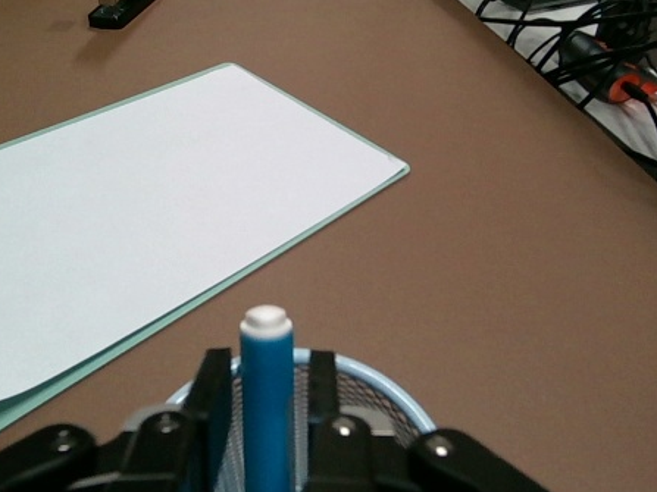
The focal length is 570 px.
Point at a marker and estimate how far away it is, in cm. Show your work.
Pixel: (266, 426)
Edge pixels: (243, 417), (293, 417)
Span in pixels = 293 − 243 = 50 px
Real span ≈ 1.4 cm
Distance = focal length × real span / span in pixels = 570 × 1.4 / 50 = 16.0 cm
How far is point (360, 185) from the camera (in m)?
0.40
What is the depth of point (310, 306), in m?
0.31
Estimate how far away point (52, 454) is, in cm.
10.6
